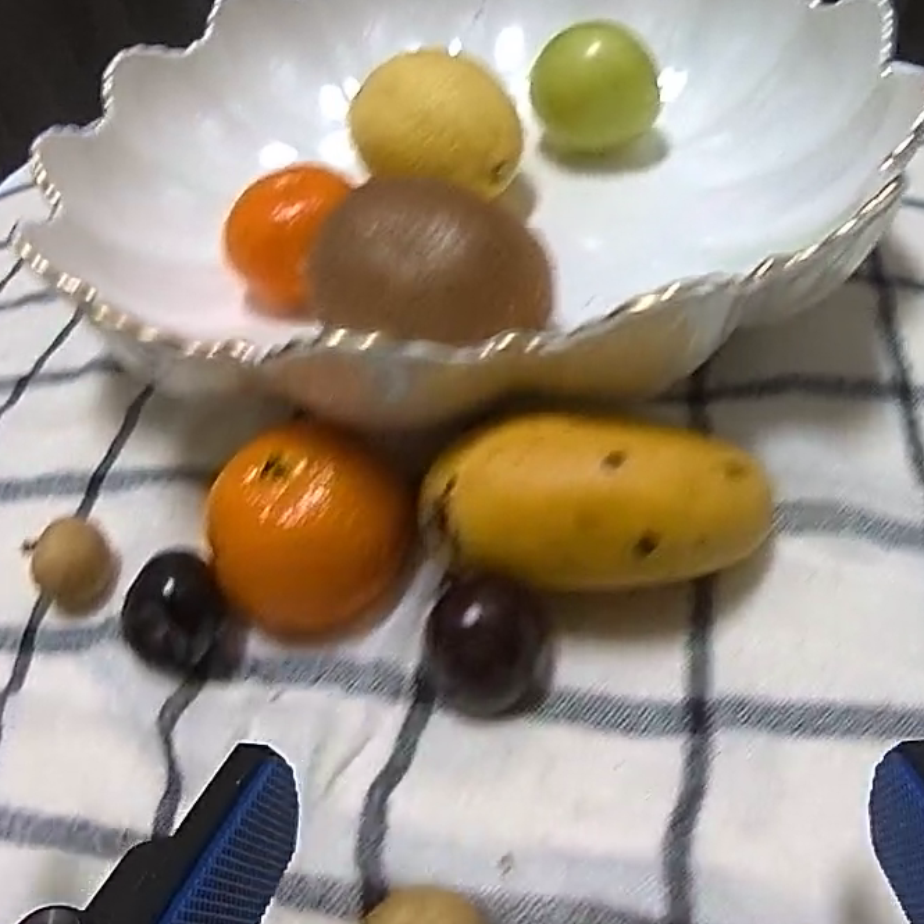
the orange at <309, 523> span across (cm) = 4.7
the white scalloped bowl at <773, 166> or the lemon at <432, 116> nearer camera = lemon
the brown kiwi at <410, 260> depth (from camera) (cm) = 19.6
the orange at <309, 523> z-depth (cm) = 17.7
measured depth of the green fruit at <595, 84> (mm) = 266
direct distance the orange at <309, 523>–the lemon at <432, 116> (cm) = 13.9
